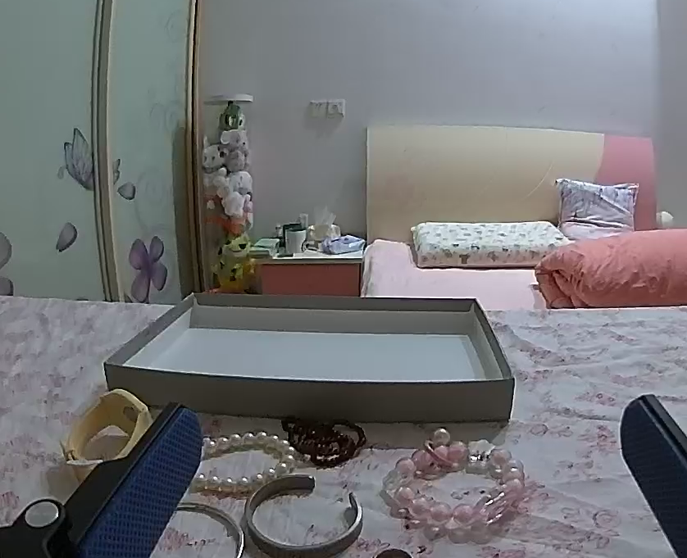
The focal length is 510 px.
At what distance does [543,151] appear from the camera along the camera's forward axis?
7.397ft

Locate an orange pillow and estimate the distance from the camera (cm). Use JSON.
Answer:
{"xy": [660, 268], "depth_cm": 118.1}

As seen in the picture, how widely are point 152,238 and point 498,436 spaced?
198.4 cm

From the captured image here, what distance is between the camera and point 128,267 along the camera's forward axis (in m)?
1.856

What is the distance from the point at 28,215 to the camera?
126.4cm

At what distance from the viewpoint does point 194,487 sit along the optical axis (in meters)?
0.290

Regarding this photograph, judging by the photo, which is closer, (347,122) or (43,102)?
(43,102)

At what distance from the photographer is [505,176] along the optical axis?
229.6cm

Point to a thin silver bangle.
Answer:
(201,546)

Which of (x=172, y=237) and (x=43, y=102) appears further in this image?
(x=172, y=237)

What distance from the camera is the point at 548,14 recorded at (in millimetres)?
2151

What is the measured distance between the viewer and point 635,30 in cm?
211.1

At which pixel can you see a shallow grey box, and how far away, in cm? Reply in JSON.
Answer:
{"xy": [324, 387], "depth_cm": 36.3}

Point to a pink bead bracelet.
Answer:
(457, 483)

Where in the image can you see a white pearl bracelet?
(247, 462)

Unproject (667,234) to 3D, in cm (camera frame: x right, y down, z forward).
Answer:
(99.6, -13.2, 133.3)

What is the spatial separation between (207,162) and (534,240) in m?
1.505

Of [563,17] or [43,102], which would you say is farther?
[563,17]

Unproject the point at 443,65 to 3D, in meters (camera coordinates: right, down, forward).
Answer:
(0.463, -1.039, 2.271)

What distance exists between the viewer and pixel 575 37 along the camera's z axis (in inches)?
85.18

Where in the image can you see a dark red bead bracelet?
(325, 436)

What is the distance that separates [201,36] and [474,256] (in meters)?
1.756

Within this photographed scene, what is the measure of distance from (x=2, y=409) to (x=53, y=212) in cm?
124.3
